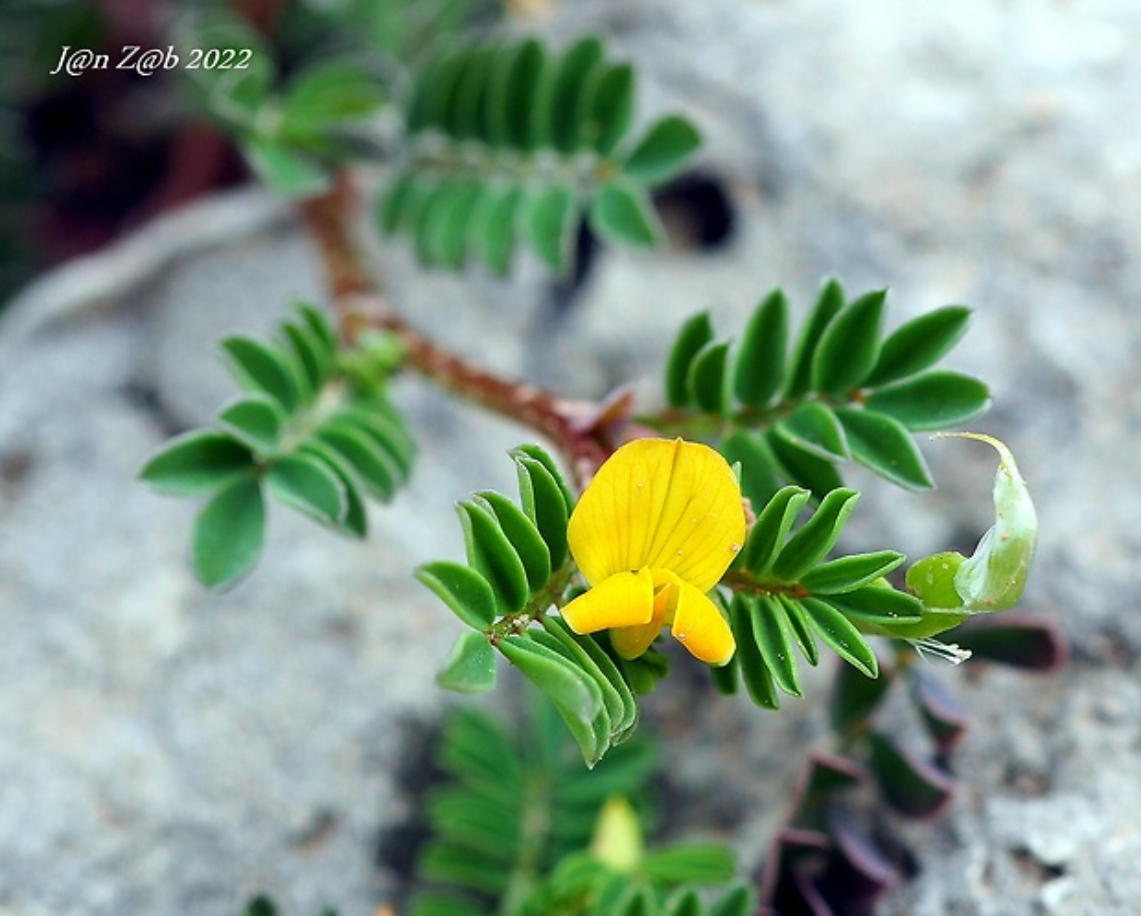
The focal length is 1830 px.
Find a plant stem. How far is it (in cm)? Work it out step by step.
Pixel: (446, 363)
Edge pixels: (302, 212), (600, 462)
Size in the image = sqrt((600 - 302)^2 + (462 - 212)^2) = 389 px
Real size: about 1.8 cm
Distance = focal length * real size / size in the image = 1830 * 1.8 / 389 = 8.5 cm
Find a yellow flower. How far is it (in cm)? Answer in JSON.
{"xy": [657, 547], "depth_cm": 6.4}
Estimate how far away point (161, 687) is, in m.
0.087
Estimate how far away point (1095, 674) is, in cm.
8.2
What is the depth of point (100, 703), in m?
0.086
